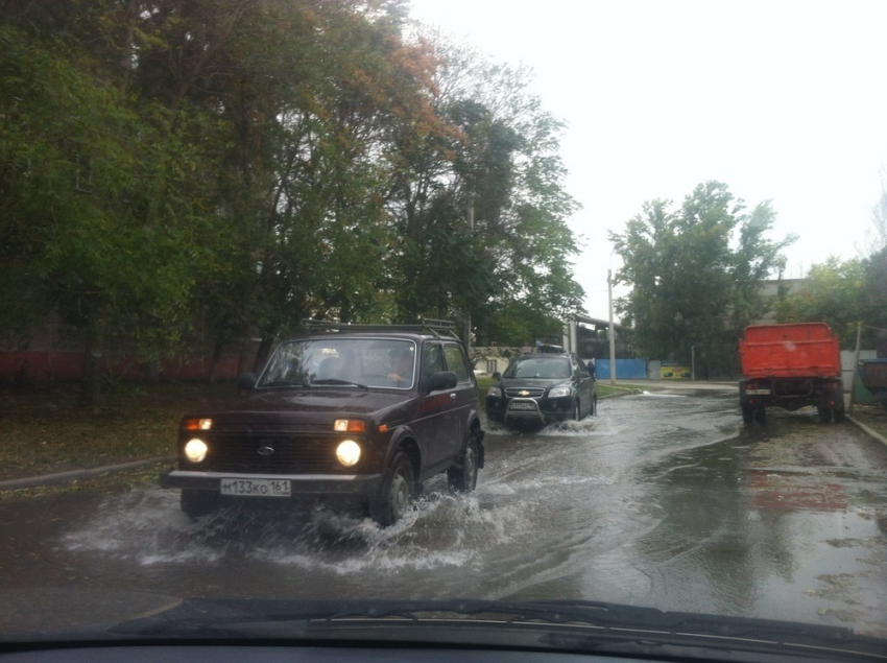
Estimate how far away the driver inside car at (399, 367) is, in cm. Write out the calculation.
Opposite edges: (401, 348), (399, 387)
Actual size ≈ 39.5 cm
Size in pixels = √((401 - 399)² + (387 - 348)²) = 39 px
Focal length ≈ 850 px
Depth = focal length · actual size / size in pixels = 850 · 39.5 / 39 = 860.9 cm
